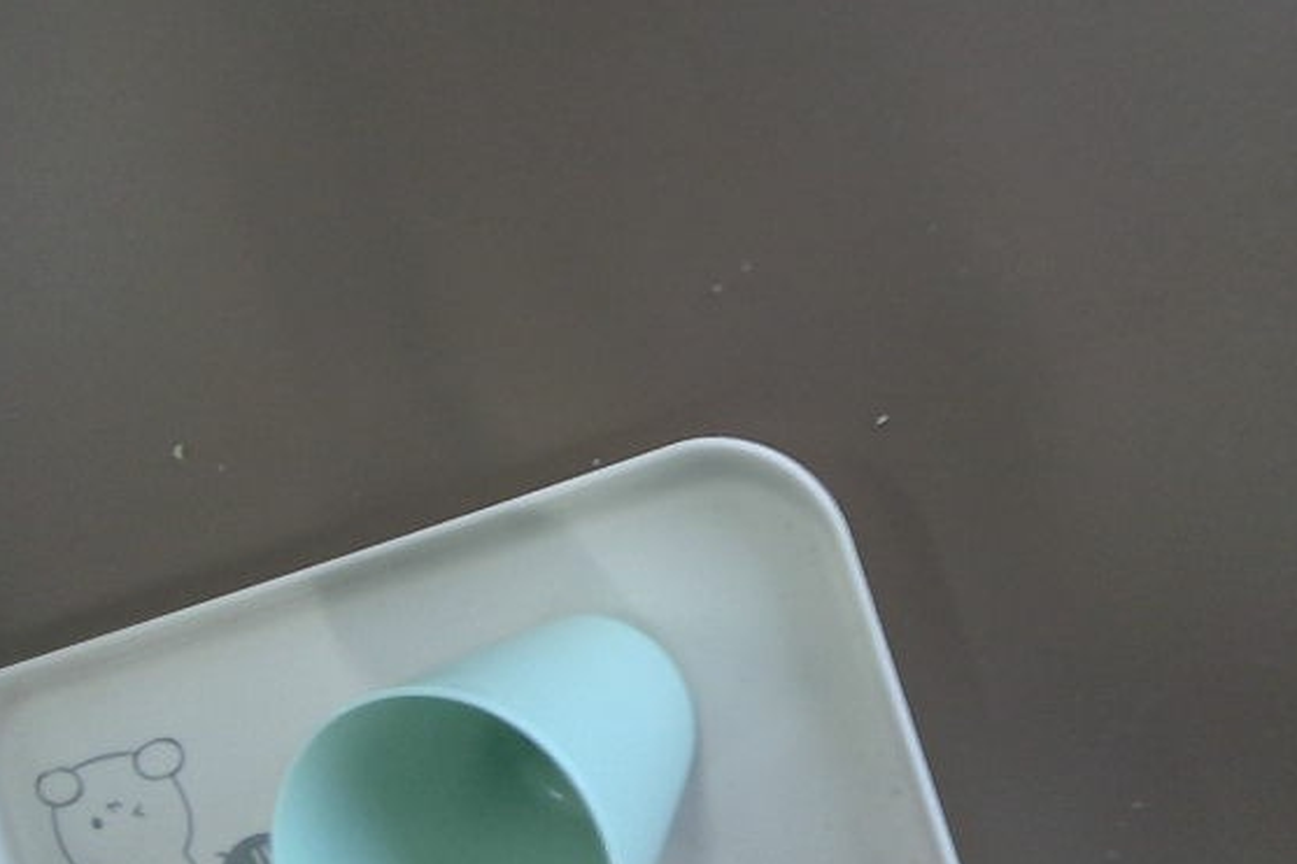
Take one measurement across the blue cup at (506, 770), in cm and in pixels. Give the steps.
Physical size ≈ 9.1 cm
Opposite edges: (289, 770), (688, 770)
Size in the image = 688 − 289 = 399 px
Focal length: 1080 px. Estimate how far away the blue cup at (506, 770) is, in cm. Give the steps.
Distance = focal length × physical size / size in the image = 1080 × 9.1 / 399 = 24.6 cm
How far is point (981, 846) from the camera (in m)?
0.267
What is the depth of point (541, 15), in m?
0.282
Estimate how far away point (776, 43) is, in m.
0.267
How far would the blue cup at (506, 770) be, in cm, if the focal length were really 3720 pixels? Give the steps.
Distance = focal length × physical size / size in the image = 3720 × 9.1 / 399 = 84.8 cm
